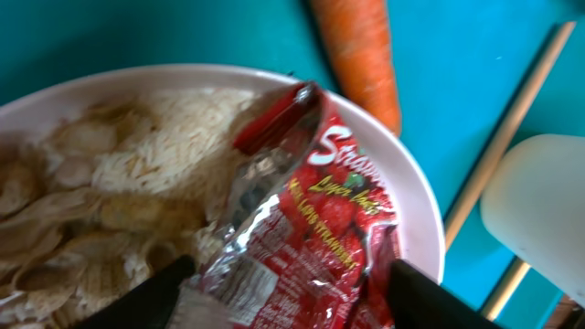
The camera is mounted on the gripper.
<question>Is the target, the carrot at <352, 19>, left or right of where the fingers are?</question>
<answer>Right.</answer>
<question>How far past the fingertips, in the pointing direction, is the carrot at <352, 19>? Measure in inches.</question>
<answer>0.8 inches.</answer>
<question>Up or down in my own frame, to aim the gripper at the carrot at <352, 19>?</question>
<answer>Up.</answer>
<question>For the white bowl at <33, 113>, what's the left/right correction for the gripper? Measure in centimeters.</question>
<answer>Left by 6.0 centimeters.</answer>
